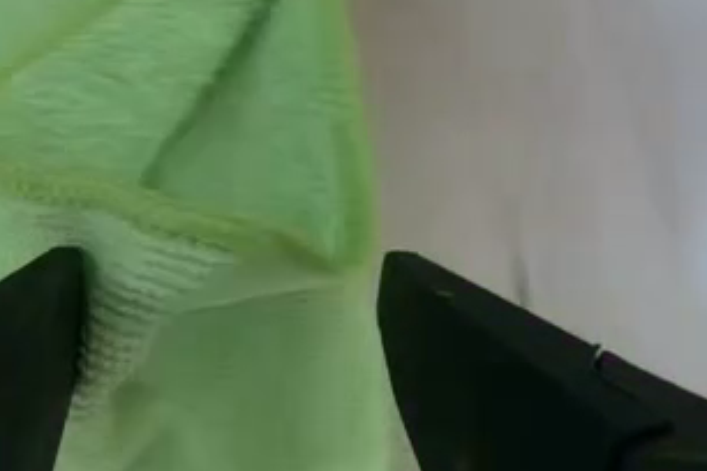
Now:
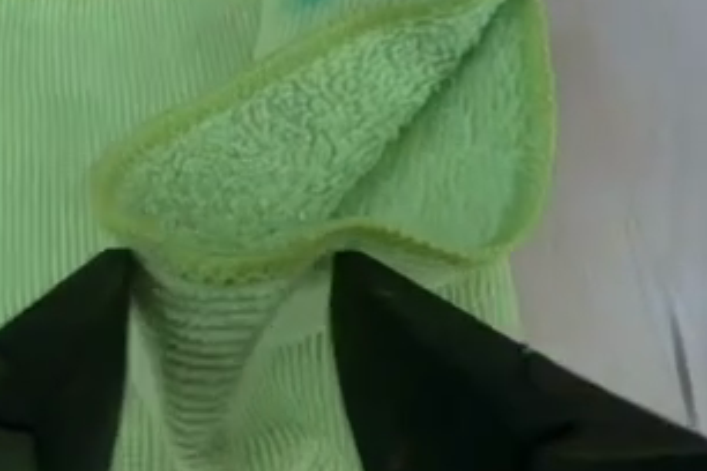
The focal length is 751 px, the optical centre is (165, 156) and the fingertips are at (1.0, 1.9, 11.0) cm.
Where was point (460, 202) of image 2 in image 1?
[282, 148]
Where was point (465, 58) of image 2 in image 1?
out of view
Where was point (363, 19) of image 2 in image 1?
out of view
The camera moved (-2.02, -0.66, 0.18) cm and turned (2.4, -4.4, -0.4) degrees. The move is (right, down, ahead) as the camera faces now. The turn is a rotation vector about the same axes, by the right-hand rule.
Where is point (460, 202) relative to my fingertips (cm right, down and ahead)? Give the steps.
Match in image 1: (282, 148)
Lens distortion: small
Without the rotation = (282, 148) rotated by (-2.4, 4.4, 0.4) degrees = (342, 181)
Shift in x = 342 − 460 = -118 px
Pixels from centre = 342 − 165 = 177 px
Depth = (focal length × move right − pixels from centre × move ahead) / shift = (751 × (-2.02) − 177 × 0.18) / (-118) = (-1517.02 − 31.86) / (-118) = -1548.88 / (-118) = 13.1 cm
Right of the camera = (x − centre x) × depth / focal length = (460 − 165) × 13.1 / 751 = 5.1 cm
Down from the camera = (y − centre y) × depth / focal length = (202 − 156) × 13.1 / 751 = 0.8 cm
Offset = (right, down, depth) − fingertips = (5.1, 0.8, 13.1) − (1.0, 1.9, 11.0) = (4.1, -1.1, 2.1) cm
Between the fingers? no
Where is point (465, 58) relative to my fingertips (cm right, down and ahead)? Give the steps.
Match in image 1: out of view, so can't triangulate
Depth by eye ≈ 13.8 cm
Right of the camera = (x − centre x) × depth / focal length = (465 − 165) × 13.8 / 751 = 5.5 cm
Down from the camera = (y − centre y) × depth / focal length = (58 − 156) × 13.8 / 751 = -1.8 cm
Offset = (right, down, depth) − fingertips = (5.5, -1.8, 13.8) − (1.0, 1.9, 11.0) = (4.5, -3.7, 2.8) cm
Between the fingers? no
